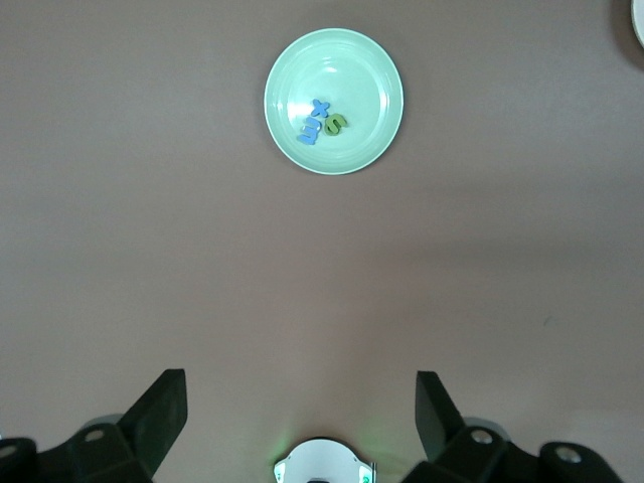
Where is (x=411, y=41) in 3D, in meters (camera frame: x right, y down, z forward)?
(0.122, -0.291, 0.553)

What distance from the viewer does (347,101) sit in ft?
1.883

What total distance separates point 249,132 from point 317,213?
0.164 m

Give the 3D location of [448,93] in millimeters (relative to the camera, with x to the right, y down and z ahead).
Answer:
(180, -224, 568)

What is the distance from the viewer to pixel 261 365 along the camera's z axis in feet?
2.307

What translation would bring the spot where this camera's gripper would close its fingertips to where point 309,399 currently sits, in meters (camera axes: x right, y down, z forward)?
(-0.019, 0.222, 0.553)

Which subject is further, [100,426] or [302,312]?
[302,312]

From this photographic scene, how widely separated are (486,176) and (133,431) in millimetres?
592

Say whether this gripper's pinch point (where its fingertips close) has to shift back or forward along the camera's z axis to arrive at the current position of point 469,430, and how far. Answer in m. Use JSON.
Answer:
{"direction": "back", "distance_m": 0.054}

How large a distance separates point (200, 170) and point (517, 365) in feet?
2.062

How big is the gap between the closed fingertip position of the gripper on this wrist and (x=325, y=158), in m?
0.470

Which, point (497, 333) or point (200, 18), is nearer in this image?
point (200, 18)

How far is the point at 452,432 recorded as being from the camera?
114 millimetres

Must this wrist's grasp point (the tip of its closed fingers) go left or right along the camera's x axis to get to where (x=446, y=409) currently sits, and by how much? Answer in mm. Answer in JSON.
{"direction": "right", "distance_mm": 48}

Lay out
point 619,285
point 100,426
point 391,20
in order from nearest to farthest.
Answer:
point 100,426, point 391,20, point 619,285

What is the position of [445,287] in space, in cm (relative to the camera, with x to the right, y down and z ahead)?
(19.9, 6.9, 64.5)

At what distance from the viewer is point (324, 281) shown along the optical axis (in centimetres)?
65.4

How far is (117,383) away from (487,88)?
815 mm

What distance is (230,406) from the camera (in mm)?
730

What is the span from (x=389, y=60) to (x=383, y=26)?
0.056 m

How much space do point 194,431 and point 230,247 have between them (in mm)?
383

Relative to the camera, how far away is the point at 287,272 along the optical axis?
0.654m

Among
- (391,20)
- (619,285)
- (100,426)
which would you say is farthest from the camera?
(619,285)

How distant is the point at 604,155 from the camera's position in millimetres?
579

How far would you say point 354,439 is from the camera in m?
0.734

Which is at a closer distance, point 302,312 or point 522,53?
point 522,53

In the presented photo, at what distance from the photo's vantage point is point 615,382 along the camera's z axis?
674 mm
